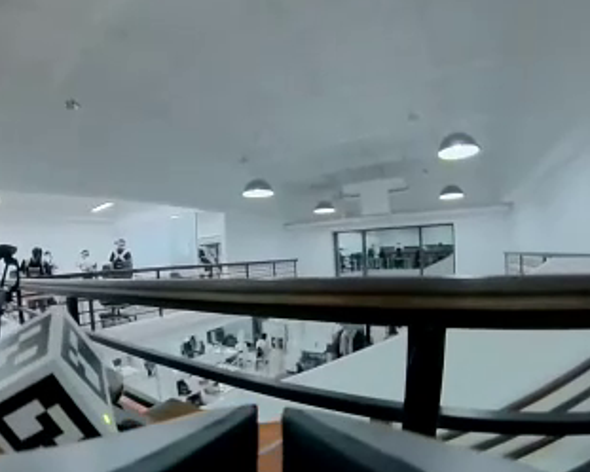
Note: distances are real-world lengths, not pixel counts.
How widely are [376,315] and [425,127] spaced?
15.846ft

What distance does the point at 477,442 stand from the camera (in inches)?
60.10

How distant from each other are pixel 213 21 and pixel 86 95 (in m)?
1.861

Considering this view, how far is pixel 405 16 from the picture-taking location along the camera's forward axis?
242.4 centimetres

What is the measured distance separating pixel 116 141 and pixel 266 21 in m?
2.828

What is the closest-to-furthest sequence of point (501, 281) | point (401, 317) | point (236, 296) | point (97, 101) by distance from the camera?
point (501, 281), point (401, 317), point (236, 296), point (97, 101)

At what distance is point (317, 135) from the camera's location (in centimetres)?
460.9

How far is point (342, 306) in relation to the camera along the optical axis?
1.407 feet

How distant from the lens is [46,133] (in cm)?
326.0

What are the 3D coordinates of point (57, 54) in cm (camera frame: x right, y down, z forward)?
(-240.8, -197.4, 222.5)

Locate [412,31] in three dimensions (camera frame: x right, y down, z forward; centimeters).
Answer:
(121.6, -215.0, 260.1)

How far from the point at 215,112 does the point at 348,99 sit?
1829mm

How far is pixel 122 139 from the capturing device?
152.20 inches

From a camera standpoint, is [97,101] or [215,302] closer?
[215,302]

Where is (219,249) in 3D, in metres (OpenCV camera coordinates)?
(-1.625, 0.270, 6.002)

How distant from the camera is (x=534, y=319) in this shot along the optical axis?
1.009ft

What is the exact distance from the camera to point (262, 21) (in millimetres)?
2503

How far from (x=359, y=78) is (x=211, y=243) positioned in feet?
14.011

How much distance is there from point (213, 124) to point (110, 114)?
4.721ft

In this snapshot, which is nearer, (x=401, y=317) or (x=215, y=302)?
(x=401, y=317)

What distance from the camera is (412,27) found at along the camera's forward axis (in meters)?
2.551

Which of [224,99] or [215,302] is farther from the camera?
[224,99]

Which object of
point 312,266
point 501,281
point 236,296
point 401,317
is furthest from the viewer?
point 312,266
